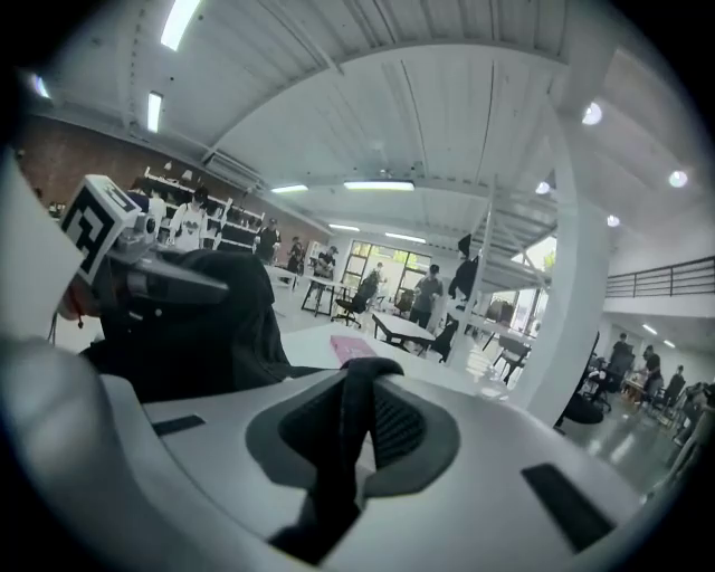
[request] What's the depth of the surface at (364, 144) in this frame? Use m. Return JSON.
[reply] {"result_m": 1.968}
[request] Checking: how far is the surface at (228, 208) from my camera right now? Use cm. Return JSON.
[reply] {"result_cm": 310.0}
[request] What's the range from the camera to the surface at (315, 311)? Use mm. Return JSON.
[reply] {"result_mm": 3675}
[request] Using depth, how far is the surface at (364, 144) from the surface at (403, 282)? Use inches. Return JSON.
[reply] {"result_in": 141.3}
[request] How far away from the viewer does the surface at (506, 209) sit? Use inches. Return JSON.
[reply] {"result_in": 37.1}
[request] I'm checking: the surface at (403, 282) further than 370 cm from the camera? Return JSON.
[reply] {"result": true}
